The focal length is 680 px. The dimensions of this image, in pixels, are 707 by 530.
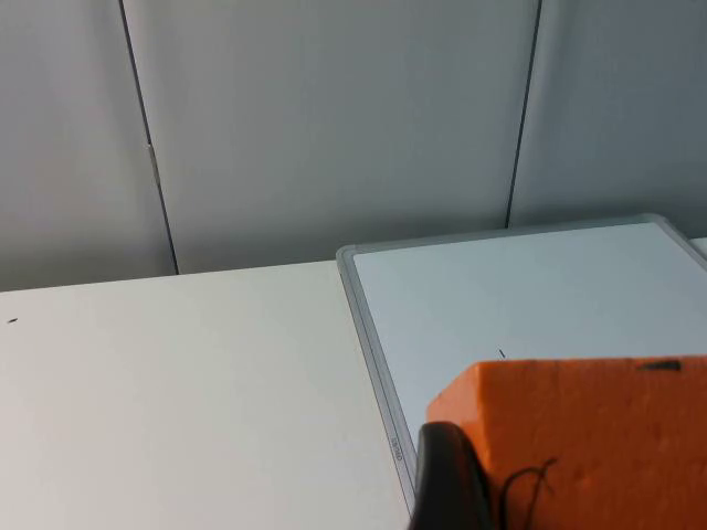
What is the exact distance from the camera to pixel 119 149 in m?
0.718

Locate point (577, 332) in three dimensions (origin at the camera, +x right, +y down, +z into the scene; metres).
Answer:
(0.209, 0.053, 0.647)

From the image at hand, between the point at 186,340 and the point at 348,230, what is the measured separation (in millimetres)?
248

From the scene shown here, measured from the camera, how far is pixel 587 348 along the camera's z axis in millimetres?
629

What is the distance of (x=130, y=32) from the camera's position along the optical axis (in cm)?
64.7

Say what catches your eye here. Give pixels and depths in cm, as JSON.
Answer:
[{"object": "orange cube", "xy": [574, 436], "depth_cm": 10.3}]

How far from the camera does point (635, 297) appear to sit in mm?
691

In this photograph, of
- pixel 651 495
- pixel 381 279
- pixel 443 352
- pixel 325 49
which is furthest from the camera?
pixel 381 279

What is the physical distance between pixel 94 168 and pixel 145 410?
0.938ft

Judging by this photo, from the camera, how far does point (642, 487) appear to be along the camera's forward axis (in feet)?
0.328

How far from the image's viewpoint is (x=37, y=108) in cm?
67.8

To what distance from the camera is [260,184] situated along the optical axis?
0.764 metres

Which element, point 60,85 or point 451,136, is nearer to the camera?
point 60,85

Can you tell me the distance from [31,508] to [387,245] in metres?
0.442

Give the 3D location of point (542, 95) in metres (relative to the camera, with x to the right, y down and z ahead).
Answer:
(0.200, -0.196, 0.733)

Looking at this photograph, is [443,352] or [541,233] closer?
[443,352]

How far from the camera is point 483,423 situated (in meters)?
0.104

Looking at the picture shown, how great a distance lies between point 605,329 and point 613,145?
247 millimetres
